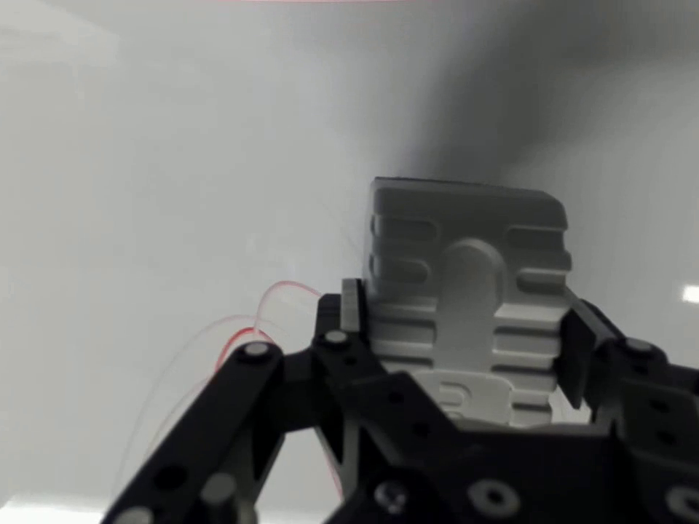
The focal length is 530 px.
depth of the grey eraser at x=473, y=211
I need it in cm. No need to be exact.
15 cm
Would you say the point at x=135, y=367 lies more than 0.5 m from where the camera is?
no
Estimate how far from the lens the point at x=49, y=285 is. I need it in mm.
253 mm
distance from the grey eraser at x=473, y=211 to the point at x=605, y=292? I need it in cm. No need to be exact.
12 cm
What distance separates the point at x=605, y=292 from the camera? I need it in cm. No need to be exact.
24 cm
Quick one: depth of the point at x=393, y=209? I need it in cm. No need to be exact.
15 cm
